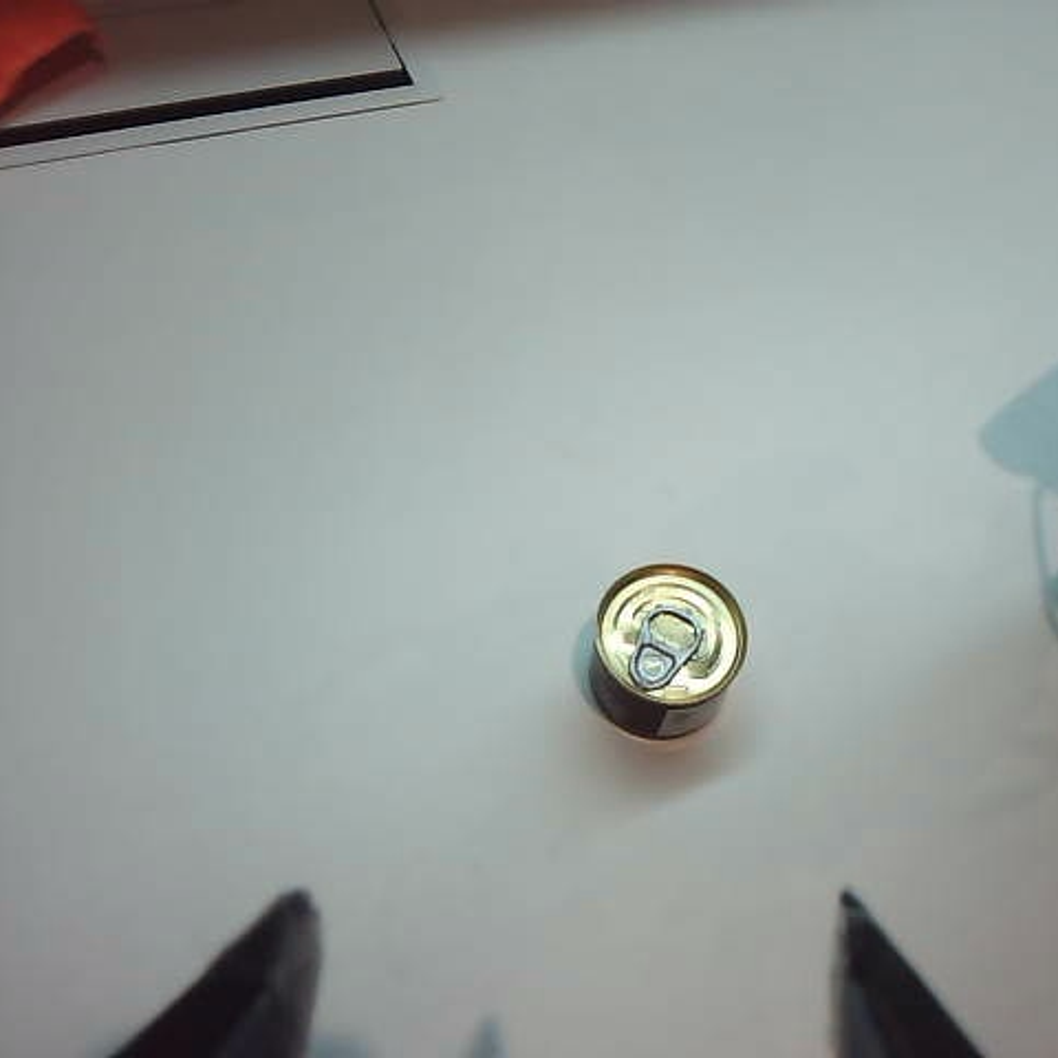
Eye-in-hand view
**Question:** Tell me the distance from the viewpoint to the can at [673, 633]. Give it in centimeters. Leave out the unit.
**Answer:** 33.6

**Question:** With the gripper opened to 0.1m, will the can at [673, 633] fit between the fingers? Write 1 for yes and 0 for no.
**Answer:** 1

